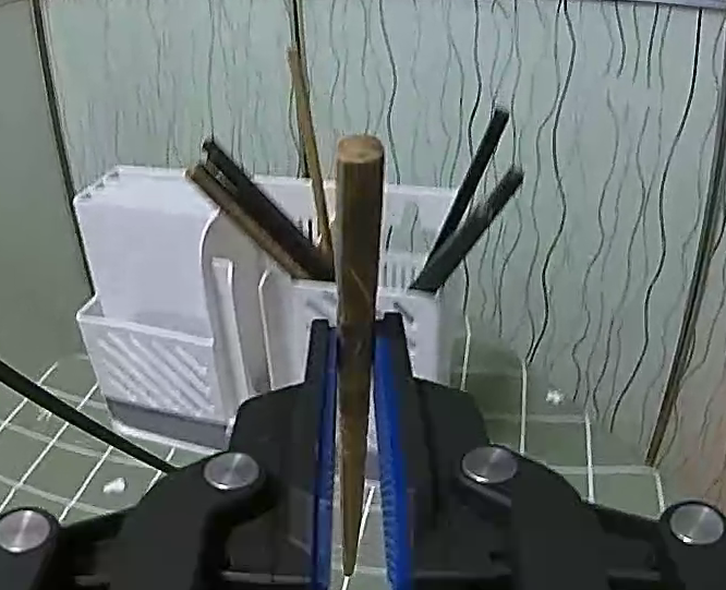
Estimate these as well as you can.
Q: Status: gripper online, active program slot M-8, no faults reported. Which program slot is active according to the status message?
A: Slot M-8
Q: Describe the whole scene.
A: A black gripper with blue pads on its jaws holds a brown, tapered wooden stick upright. Behind it, a white plastic holder with several brown and dark sticks in it stands on a green tiled surface. The wall behind is pale green with dark wavy vertical lines.
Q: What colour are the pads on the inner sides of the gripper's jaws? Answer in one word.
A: Blue
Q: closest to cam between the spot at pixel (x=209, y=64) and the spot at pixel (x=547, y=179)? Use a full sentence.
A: Comparing the spot at pixel (x=209, y=64) with the spot at pixel (x=547, y=179), the nearer to the camera is the spot at pixel (x=547, y=179).
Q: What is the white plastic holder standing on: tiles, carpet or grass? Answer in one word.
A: Tiles
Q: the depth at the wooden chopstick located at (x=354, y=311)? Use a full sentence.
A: Seen from the camera, the wooden chopstick located at (x=354, y=311) lies at a depth of 11.4 centimetres.
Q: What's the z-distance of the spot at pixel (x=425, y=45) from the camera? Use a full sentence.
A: From the lens, the spot at pixel (x=425, y=45) is about 62.9 centimetres away.
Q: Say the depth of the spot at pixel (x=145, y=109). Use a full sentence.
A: The distance from the camera to the spot at pixel (x=145, y=109) is 83.6 centimetres.
